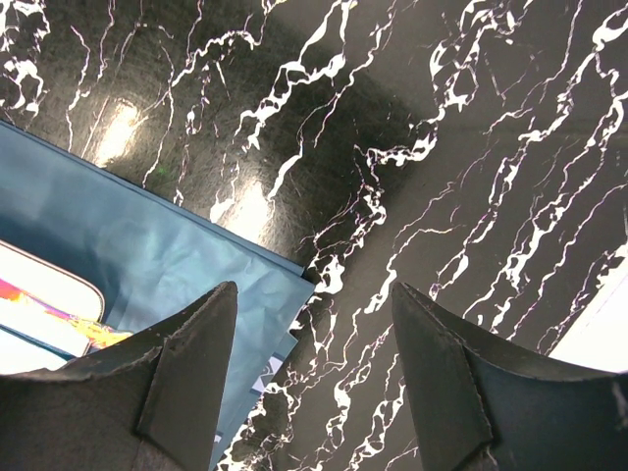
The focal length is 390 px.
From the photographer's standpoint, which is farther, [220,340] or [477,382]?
[220,340]

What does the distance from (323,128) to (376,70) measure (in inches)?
2.63

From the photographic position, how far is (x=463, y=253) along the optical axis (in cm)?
38.2

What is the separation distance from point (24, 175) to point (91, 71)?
110 mm

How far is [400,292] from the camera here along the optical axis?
135mm

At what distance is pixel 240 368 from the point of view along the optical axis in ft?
1.31

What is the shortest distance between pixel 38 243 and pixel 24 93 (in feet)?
0.43

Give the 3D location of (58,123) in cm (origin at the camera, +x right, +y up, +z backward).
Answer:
(-22.2, 10.0, -32.6)

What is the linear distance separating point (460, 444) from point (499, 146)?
33.5cm

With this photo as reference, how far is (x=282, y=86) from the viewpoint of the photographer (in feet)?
1.08

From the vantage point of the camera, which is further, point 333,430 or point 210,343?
point 333,430

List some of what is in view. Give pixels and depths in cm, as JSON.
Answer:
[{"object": "dinner table", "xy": [471, 147], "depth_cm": 35.4}]

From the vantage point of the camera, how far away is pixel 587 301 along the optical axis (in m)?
0.41

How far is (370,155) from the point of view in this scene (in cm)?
35.0

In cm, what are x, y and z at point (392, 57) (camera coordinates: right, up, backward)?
(6.4, 15.7, -32.9)

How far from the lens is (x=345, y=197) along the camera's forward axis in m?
0.36

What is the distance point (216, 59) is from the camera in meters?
0.32

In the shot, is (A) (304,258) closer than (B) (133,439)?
No
